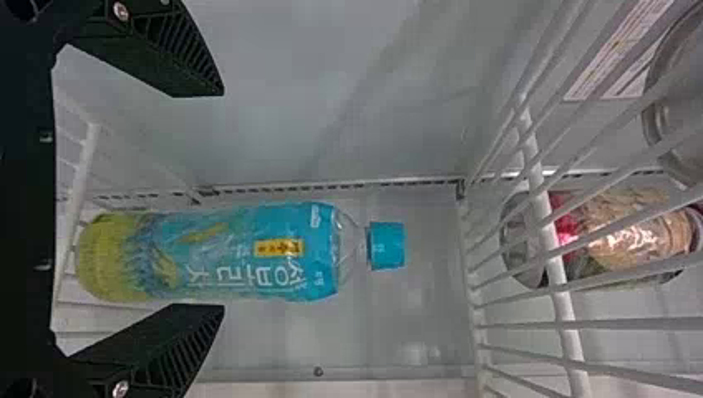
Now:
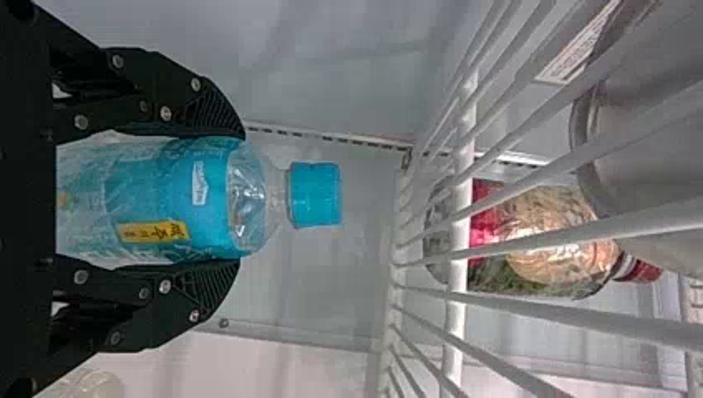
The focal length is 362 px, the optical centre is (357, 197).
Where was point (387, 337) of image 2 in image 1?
[478, 357]
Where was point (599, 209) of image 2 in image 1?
[687, 179]
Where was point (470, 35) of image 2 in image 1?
[513, 76]
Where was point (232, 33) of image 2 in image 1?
[315, 110]
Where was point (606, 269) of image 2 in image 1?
[684, 249]
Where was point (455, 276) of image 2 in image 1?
[555, 271]
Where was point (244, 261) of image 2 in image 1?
[327, 309]
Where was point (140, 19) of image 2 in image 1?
[241, 112]
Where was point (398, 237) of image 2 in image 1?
[466, 263]
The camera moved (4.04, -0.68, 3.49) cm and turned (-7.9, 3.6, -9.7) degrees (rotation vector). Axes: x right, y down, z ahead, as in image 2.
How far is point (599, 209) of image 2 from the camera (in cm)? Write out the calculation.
Match in image 1: (687, 179)
Lens distortion: small
Corrected for the turn = (687, 179) rotated by (7.9, -3.6, 9.7) degrees = (652, 183)
Parallax in x = 652 - 599 = 53 px
Pixels from centre = 652 - 357 = 295 px
Depth = (focal length × move right - pixels from centre × move ahead) / parallax = (362 × 4.04 - 295 × 3.49) / 53 = (1462.48 - 1029.55) / 53 = 432.93 / 53 = 8.2 cm
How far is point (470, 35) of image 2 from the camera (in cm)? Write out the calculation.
Match in image 1: (513, 76)
Lens distortion: small
Corrected for the turn = (513, 76) rotated by (7.9, -3.6, 9.7) degrees = (517, 50)
Parallax in x = 517 - 470 = 47 px
Pixels from centre = 517 - 357 = 160 px
Depth = (focal length × move right - pixels from centre × move ahead) / parallax = (362 × 4.04 - 160 × 3.49) / 47 = (1462.48 - 558.4) / 47 = 904.08 / 47 = 19.2 cm
